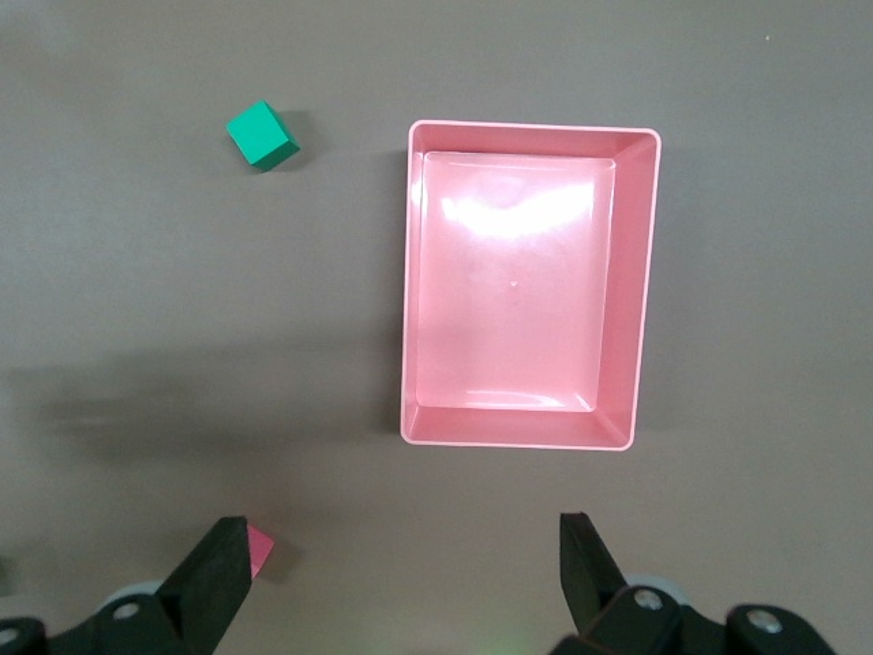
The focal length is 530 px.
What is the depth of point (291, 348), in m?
0.636
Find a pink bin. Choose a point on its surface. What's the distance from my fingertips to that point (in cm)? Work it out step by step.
Where the fingertips would meet: at (404, 521), depth ≈ 16.4 cm
Pink bin: at (643, 285), depth ≈ 52.6 cm
Forward = object depth - fingertip depth = 52.6 - 16.4 = 36.2 cm
Right of the fingertips ≈ 21.4 cm
Down from the fingertips ≈ -10.4 cm
Straight-line distance = √(forward² + right² + down²) = √(36.2² + 21.4² + (-10.4)²) = 43.3 cm
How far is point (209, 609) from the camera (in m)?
0.123
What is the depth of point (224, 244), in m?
0.616
